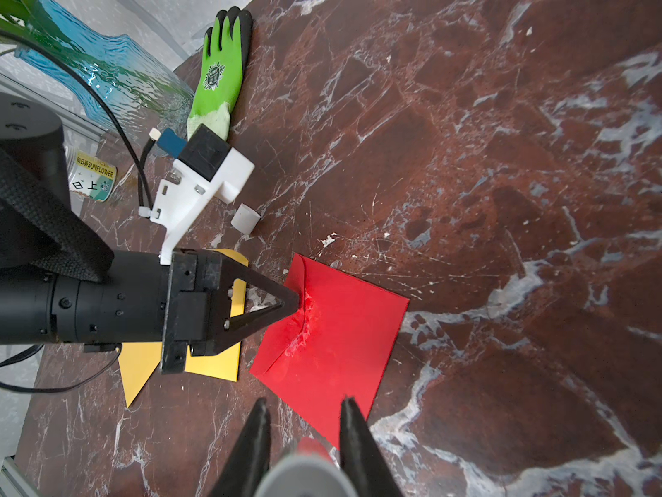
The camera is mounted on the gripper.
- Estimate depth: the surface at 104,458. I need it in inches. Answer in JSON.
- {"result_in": 13.2}
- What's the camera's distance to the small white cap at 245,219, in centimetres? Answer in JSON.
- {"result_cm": 28.2}
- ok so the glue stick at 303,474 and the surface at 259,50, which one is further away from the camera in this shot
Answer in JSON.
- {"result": "surface at 259,50"}
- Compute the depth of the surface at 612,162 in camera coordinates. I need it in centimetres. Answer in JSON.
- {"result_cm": 17.0}
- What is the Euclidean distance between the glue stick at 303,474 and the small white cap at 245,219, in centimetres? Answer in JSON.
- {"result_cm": 24.4}
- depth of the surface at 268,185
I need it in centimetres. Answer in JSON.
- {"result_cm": 30.5}
